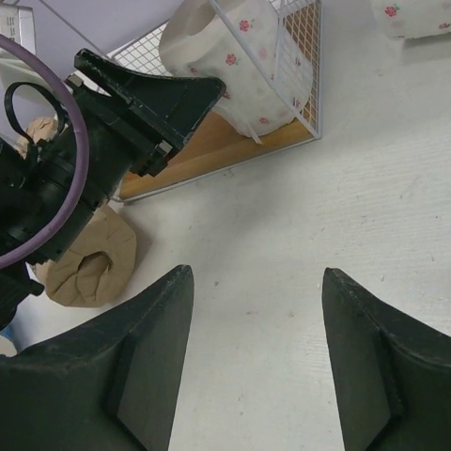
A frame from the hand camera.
**In a mirror-image copy of this photo, is the white flowered roll located at (443, 21) to the right or left of the tan roll located at (84, 279)?**
left

**If the camera were rotated 180 degrees about its viewing axis, would the tan roll located at (84, 279) appear to the right of the gripper?**
yes

